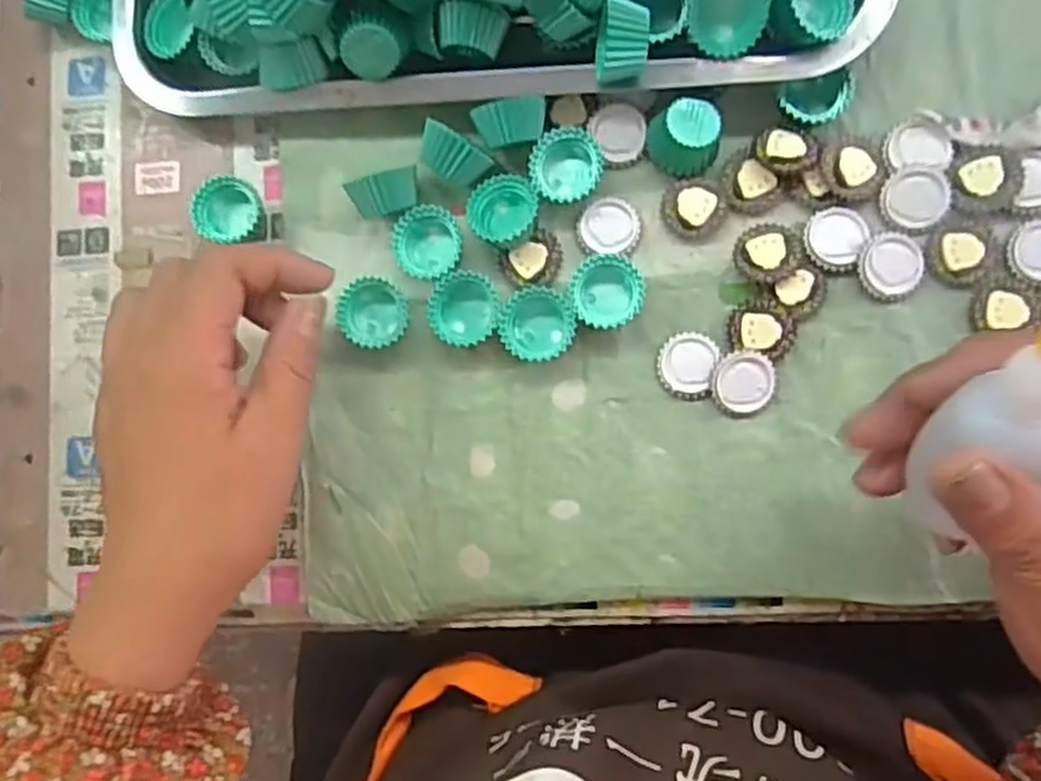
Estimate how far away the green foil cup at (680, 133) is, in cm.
34.6
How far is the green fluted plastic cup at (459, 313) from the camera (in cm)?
35.5
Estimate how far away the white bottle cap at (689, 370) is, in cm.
34.8
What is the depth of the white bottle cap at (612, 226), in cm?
35.7
